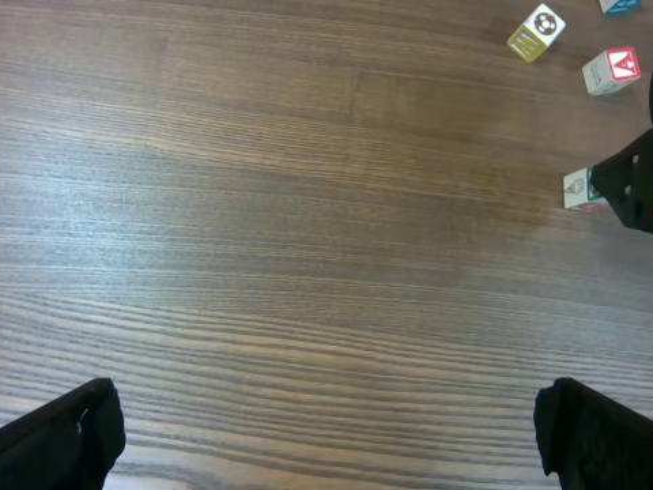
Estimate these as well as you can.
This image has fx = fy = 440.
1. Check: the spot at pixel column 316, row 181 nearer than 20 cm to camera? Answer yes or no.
No
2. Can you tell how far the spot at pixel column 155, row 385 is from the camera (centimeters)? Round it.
I'd say 34 cm.
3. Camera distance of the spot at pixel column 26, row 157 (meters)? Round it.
Roughly 0.35 m from the viewpoint.
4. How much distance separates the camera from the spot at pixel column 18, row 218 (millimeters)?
The spot at pixel column 18, row 218 sits about 342 mm away.
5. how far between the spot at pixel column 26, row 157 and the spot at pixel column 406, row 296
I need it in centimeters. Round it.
Best guess: 32 cm.
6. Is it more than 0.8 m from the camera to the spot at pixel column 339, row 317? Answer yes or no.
No
